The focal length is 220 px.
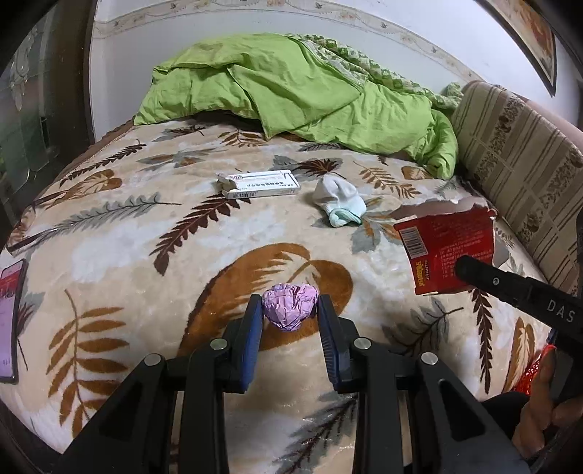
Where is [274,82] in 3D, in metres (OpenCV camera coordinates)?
(-0.041, -0.403, 0.456)

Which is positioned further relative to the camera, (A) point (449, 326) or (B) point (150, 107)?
(B) point (150, 107)

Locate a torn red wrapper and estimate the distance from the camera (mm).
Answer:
[446,248], 134 mm

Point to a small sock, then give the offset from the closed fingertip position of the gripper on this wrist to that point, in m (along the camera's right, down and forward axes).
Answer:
(337,204), offset (0.065, -0.088, 0.173)

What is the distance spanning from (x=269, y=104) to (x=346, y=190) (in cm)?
34.8

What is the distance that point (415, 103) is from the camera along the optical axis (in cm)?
57.0

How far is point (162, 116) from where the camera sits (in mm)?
513

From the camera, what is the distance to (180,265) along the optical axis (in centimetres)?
19.9

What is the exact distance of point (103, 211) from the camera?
23.4cm

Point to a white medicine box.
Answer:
[254, 185]

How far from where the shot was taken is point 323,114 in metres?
0.53

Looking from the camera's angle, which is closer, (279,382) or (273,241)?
(279,382)

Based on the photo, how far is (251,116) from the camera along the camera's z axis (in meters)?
0.49

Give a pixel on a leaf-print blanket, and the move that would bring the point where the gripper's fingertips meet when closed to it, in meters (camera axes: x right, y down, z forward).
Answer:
[120,233], offset (-0.204, -0.046, 0.081)

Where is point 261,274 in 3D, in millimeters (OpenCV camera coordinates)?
(-28, 29, 211)

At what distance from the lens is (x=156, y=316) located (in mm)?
153

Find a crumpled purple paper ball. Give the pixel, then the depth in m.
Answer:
[289, 306], 0.107 m

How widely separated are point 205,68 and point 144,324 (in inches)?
25.37

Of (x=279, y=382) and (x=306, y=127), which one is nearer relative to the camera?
(x=279, y=382)

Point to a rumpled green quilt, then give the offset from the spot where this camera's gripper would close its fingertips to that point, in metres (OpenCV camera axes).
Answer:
(291,88), offset (0.003, -0.431, 0.344)

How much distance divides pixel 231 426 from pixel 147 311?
11.3 centimetres

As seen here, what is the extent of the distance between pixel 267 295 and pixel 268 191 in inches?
8.87

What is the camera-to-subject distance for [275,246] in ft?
0.81
